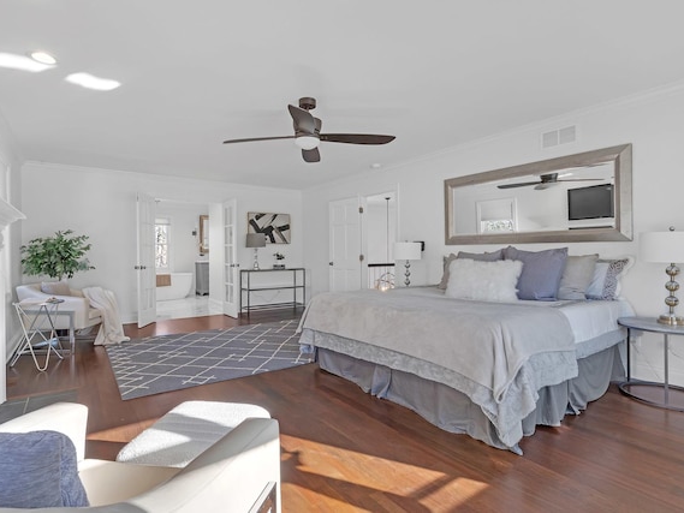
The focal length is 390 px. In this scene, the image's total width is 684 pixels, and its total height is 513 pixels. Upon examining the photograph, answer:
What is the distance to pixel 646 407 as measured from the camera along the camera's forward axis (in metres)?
2.83

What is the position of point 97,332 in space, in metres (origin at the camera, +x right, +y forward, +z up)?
(-3.11, 4.91, -0.97)

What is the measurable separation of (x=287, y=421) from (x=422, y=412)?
901 mm

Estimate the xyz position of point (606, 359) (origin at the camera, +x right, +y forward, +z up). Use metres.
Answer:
(2.06, 3.14, -0.81)

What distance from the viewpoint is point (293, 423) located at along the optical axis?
8.36ft

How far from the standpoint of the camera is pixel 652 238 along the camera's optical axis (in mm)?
2925

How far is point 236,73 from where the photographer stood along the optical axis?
279 cm

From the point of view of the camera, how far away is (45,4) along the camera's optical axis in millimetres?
1969

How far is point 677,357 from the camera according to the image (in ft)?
10.6

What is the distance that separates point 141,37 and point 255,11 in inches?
30.1

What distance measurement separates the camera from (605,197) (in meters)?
3.63

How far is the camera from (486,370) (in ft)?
7.25

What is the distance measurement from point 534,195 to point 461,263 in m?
1.15

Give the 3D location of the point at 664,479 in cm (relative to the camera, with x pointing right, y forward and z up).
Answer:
(156, 195, -108)

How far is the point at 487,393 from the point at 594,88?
2621 mm

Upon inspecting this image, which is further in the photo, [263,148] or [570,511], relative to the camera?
[263,148]

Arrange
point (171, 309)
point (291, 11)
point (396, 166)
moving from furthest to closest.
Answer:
point (171, 309)
point (396, 166)
point (291, 11)

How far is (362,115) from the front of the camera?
365cm

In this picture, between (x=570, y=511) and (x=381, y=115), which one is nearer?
(x=570, y=511)

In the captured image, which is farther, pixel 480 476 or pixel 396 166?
pixel 396 166

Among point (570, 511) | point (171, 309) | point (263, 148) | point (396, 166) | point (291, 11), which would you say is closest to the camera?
point (570, 511)

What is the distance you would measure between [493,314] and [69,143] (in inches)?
189

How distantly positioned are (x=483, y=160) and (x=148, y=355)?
430 centimetres
